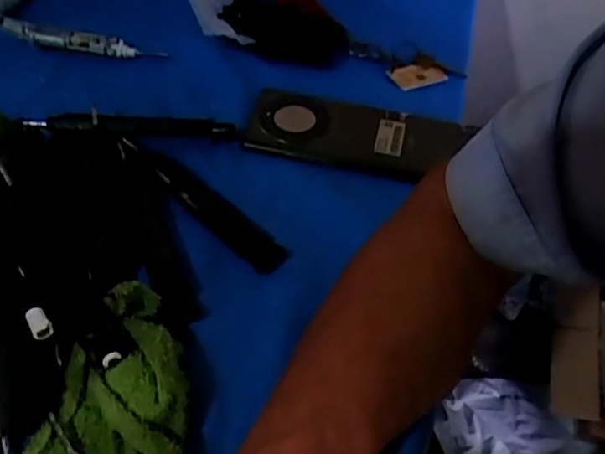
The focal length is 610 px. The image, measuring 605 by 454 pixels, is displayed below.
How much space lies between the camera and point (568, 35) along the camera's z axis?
82.5 cm

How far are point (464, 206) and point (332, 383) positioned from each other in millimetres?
119

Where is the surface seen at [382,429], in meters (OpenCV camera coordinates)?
(0.038, 0.095, 0.285)

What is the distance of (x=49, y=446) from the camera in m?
0.304

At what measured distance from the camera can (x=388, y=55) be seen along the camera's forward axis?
55.2cm

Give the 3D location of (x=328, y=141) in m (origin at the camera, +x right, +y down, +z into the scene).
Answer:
(0.020, -0.066, 0.469)

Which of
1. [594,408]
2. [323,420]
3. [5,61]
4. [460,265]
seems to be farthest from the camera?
[594,408]

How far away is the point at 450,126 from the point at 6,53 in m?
0.380

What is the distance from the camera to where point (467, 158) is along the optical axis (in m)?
0.324

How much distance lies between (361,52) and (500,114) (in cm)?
25.1

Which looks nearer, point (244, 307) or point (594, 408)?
point (244, 307)

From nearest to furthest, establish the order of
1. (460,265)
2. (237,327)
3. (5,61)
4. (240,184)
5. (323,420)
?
1. (323,420)
2. (460,265)
3. (237,327)
4. (240,184)
5. (5,61)

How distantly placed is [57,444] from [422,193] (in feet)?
0.775

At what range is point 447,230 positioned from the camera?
1.087 feet

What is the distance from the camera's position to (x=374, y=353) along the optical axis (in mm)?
280

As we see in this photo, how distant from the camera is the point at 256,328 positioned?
0.361 meters

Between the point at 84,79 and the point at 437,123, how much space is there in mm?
306

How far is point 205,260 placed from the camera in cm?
38.8

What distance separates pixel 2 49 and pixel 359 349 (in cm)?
42.2

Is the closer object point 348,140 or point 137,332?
point 137,332

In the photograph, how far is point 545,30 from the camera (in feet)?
2.704

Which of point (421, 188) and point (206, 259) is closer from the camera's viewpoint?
point (421, 188)

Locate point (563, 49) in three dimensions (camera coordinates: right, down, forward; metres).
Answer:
(0.357, -0.243, 0.829)
